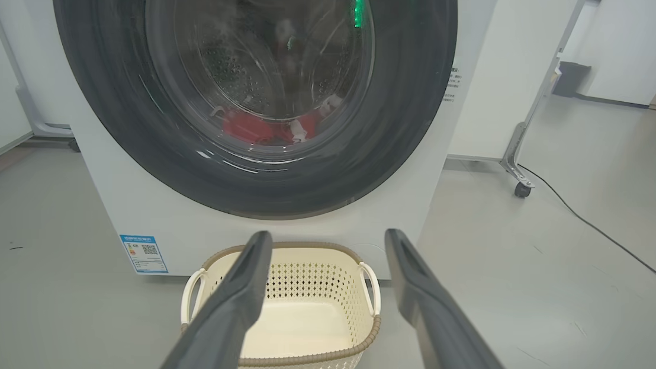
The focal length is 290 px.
Prompt: the depth at pixel (28, 302), in inches?
Response: 20.2

Prompt: I'm trying to tell which is farther from the camera, pixel (450, 358) or pixel (344, 260).
Response: pixel (344, 260)

Prompt: How far from the camera would you say pixel (199, 53) is, in inches?
Response: 16.7

Prompt: distance camera pixel (592, 126)
Use inches.
Response: 80.3

